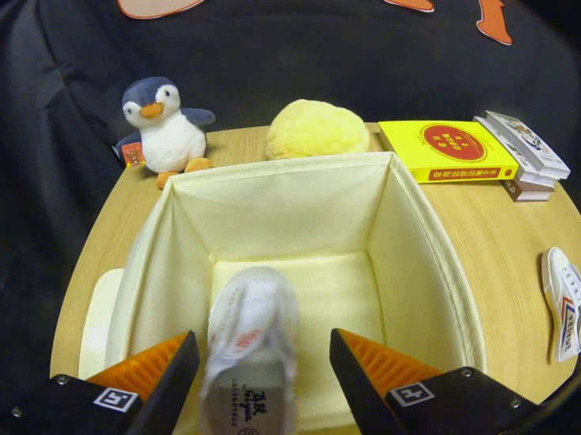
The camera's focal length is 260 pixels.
Q: What's the distance to the open storage box at (420,251) from the camera position?
(A) 0.108 meters (B) 0.173 meters
A: (B) 0.173 meters
Q: What's the distance to the spot at (226,54) from the camera position?
(A) 0.283 meters (B) 0.499 meters
A: (B) 0.499 meters
Q: What's the distance to the spot at (225,196) from the camera position?
(A) 0.228 meters (B) 0.456 meters (C) 0.912 meters
A: (A) 0.228 meters
Q: What's the distance to the spot at (477,162) from the camera position?
(A) 1.234 meters (B) 2.247 meters (C) 0.372 meters (D) 0.677 meters
A: (C) 0.372 meters
Q: What's the distance to the spot at (137,54) from the camera position?
(A) 0.253 meters (B) 0.470 meters
A: (B) 0.470 meters
